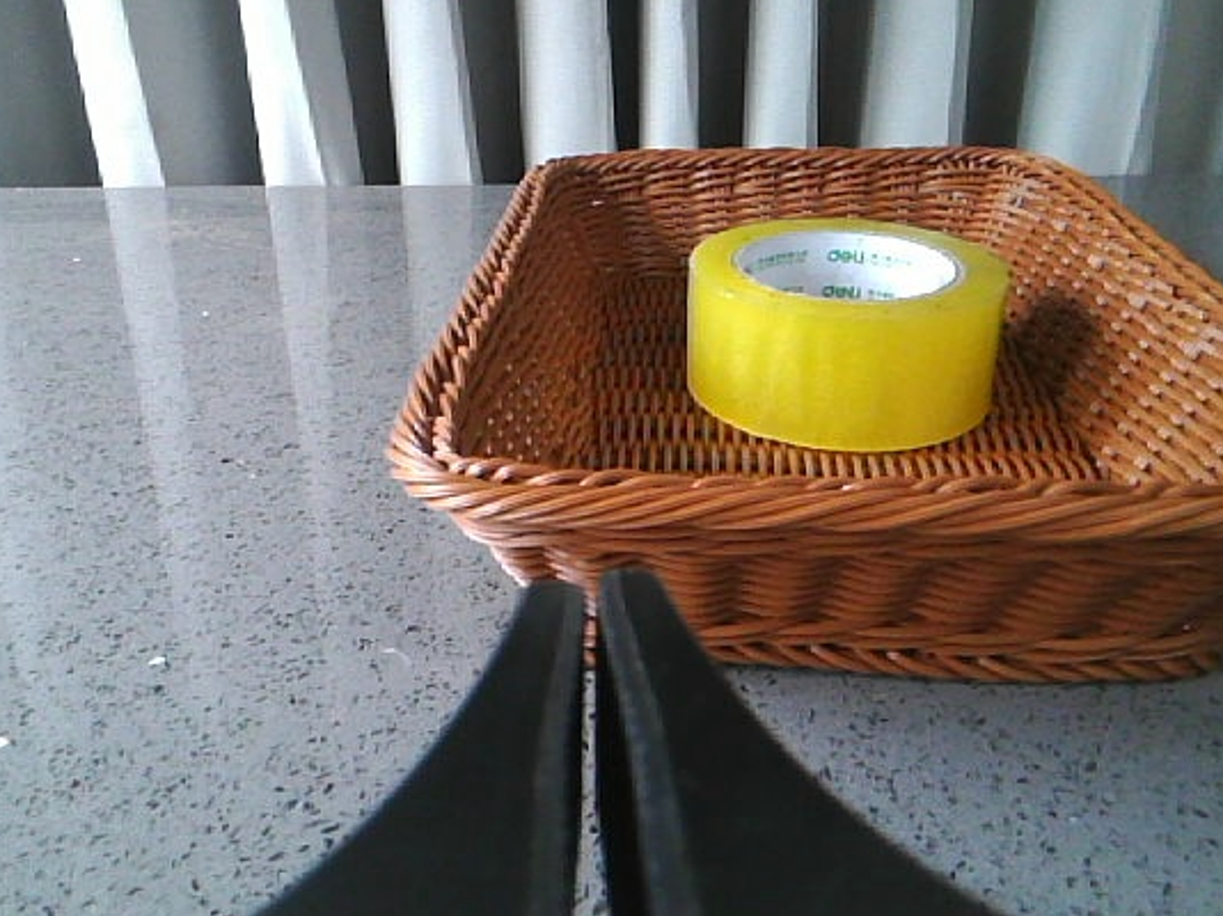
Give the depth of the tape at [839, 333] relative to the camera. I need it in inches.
Maybe 14.4 in.
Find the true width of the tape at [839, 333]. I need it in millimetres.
I'd say 107 mm.
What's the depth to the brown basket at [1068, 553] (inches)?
9.5 in or so.
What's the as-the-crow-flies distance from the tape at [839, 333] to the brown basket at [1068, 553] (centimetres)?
Straight line: 13.5 cm.
